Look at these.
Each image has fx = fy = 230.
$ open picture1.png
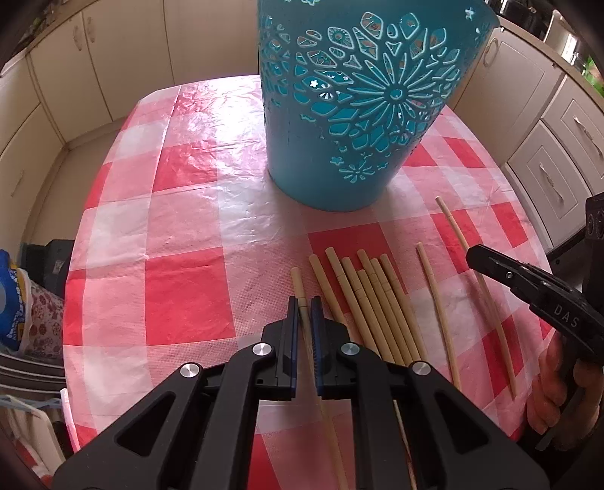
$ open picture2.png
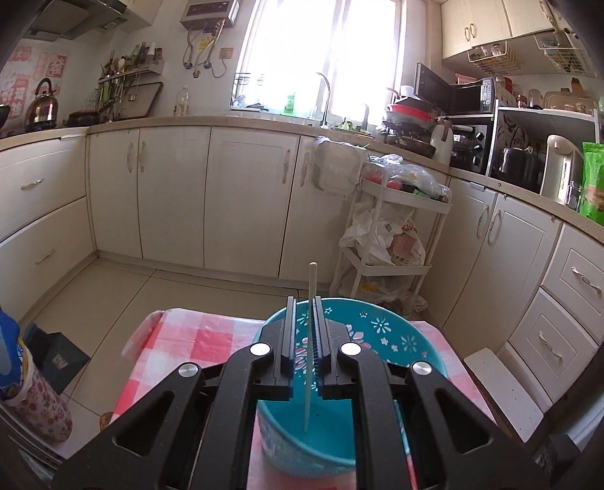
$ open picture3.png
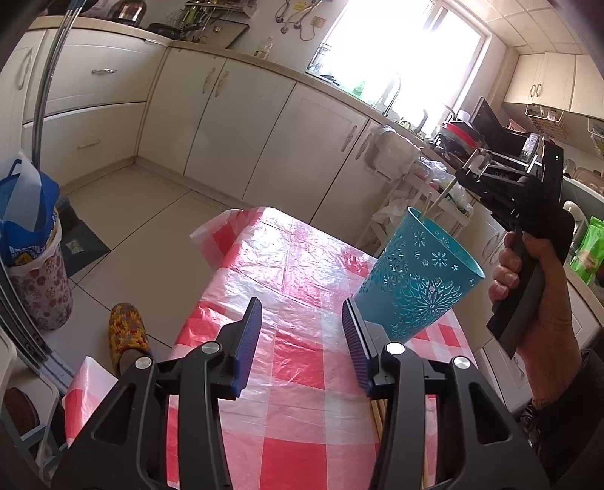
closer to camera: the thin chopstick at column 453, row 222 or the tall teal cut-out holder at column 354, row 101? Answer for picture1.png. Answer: the tall teal cut-out holder
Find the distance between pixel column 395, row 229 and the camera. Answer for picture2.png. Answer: 77.3 centimetres
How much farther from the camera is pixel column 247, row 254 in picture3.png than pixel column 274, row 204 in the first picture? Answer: 14.2 centimetres
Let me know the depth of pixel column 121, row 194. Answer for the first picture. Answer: 14.8 centimetres
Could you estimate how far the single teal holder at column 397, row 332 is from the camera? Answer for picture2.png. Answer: 17.0 centimetres
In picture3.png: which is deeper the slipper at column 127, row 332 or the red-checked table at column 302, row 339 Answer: the slipper
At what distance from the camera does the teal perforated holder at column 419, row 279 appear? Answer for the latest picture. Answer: 21.4 centimetres
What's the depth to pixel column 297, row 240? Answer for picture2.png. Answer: 105.3 centimetres
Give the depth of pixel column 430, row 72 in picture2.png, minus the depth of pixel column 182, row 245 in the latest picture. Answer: 13.7 centimetres
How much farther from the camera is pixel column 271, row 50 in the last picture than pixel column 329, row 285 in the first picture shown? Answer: 101.0 centimetres
